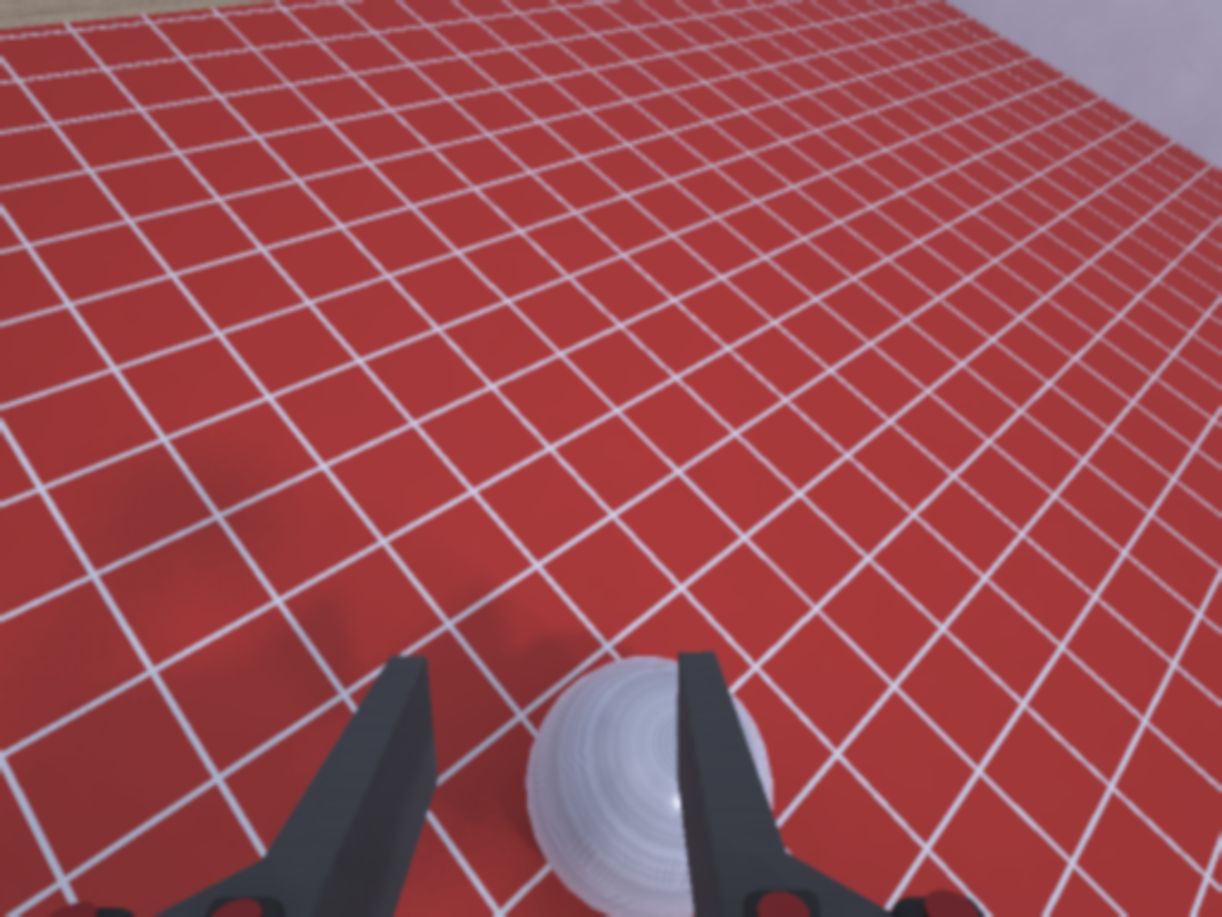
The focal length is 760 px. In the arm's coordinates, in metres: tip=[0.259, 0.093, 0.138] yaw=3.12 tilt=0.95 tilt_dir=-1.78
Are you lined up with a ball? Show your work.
Ball: pixel (619, 789)
Going straight down, the gripper lands at: (489, 834)
Offset right in the image ~ 0.019 m
Offset up in the image ~ -0.001 m
Image right, in the arm's axes = (cos(yaw), sin(yaw)) = (cos(3.12), sin(3.12)) = (-1.000, 0.022)
Image up, in the arm's axes = (-sin(yaw), cos(yaw)) = (-0.022, -1.000)
Move = offset right * image right + offset up * image up = 0.019 * (-1.000, 0.022) + (-0.001) * (-0.022, -1.000) = (-0.019, 0.001) m
Target = tip + move = (0.259, 0.093) + (-0.019, 0.001) = (0.240, 0.094) m
Length of the move = sqrt((-0.019)**2 + 0.001**2) = 0.019 m
Lined up (within 0.02 m)? 0.019 < 0.02, so yes
